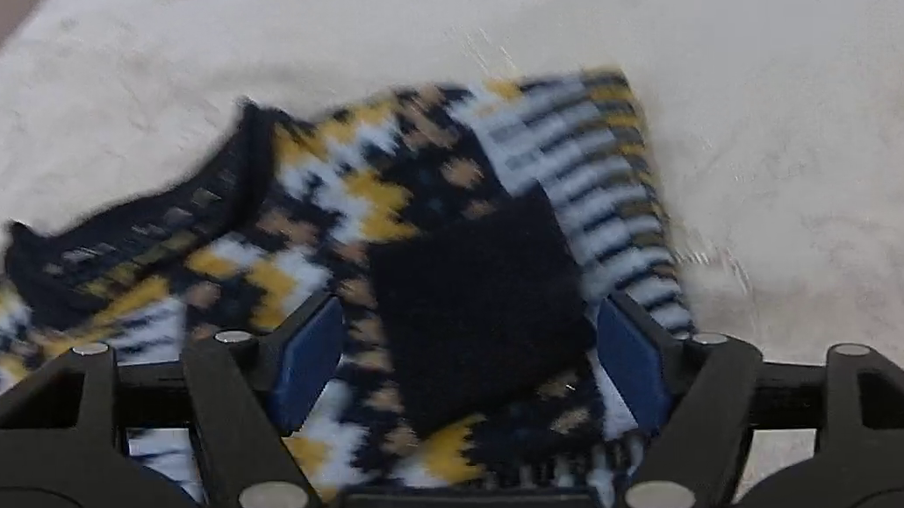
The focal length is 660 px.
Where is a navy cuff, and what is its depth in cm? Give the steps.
Location: (481, 300)
Endpoints: (387, 346), (578, 275)
Apparent size = √((578 - 387)² + (346 - 275)²) = 204 px
Real size ≈ 6.4 cm
Depth = focal length · real size / apparent size = 660 · 6.4 / 204 = 20.7 cm
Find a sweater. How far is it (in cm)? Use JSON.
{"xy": [426, 196], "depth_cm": 23.3}
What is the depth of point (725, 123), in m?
0.219
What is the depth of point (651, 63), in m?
0.255
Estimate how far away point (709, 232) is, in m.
0.193
